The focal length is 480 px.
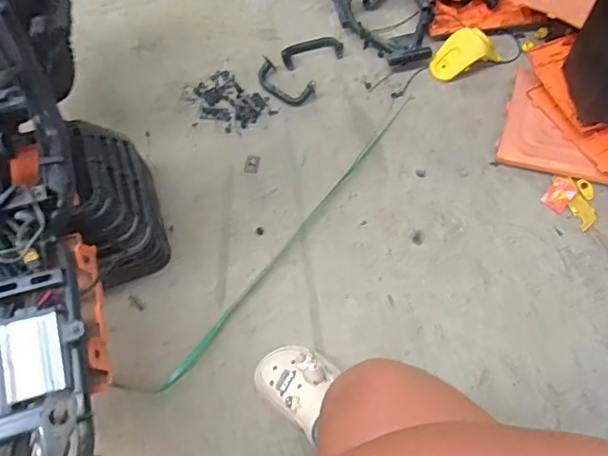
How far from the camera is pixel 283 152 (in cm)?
108.1

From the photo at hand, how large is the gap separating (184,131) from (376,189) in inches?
18.20

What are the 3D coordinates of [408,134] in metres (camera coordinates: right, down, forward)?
(0.238, -0.209, 1.059)

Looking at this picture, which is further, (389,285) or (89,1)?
(89,1)

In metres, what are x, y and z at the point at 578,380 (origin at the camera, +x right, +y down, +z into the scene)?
(0.482, 0.268, 0.776)

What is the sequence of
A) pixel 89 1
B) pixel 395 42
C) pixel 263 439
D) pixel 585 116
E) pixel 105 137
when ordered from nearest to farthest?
pixel 263 439, pixel 105 137, pixel 585 116, pixel 395 42, pixel 89 1

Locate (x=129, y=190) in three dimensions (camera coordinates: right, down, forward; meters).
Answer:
(-0.303, -0.065, 0.890)

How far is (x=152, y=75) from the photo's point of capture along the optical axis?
1.226m

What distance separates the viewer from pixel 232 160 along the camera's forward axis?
1.083 m

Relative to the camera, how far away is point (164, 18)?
1315 mm

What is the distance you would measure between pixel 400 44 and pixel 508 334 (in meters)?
0.728

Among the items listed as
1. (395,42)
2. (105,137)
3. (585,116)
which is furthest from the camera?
(395,42)

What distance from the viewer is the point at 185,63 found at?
1235 millimetres

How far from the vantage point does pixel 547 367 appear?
79.6 centimetres

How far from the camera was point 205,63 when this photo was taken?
4.041ft

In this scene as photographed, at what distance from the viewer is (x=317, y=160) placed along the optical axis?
3.459 feet

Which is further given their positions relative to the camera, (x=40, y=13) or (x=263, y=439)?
(x=40, y=13)

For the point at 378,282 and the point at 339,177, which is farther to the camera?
the point at 339,177

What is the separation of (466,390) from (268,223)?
1.655ft

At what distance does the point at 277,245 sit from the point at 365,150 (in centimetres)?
28.9

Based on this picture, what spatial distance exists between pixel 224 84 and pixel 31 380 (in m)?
0.781

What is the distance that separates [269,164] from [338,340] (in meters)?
0.423

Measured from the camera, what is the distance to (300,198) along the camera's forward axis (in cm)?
101.9
